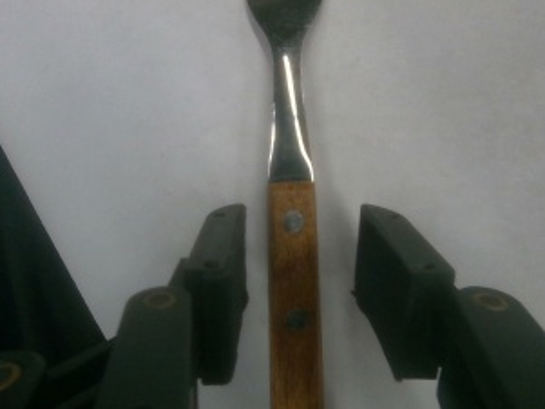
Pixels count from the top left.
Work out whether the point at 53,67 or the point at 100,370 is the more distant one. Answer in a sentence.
Of the point at 53,67 and the point at 100,370, the camera is farther from the point at 53,67.
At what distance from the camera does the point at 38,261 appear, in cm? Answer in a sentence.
Relative to the camera, the point at 38,261 sits at a depth of 13.8 cm.
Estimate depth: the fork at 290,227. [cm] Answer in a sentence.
The fork at 290,227 lies at roughly 10.8 cm from the camera.
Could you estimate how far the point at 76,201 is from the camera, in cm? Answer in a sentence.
The point at 76,201 has a depth from the camera of 12.3 cm.
